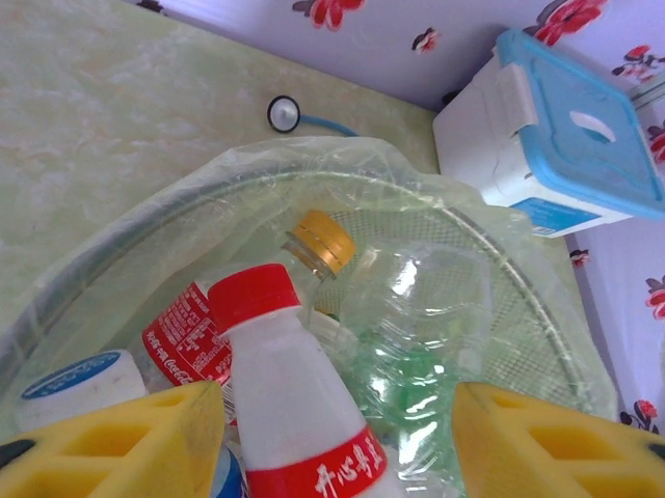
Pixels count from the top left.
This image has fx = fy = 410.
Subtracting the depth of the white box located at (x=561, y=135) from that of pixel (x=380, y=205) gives -338 millimeters.
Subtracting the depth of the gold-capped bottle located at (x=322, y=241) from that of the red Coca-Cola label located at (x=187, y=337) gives -27 millimeters.
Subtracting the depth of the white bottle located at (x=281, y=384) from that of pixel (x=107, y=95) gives 298 millimeters.
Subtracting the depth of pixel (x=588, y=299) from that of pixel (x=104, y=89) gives -377 millimeters.
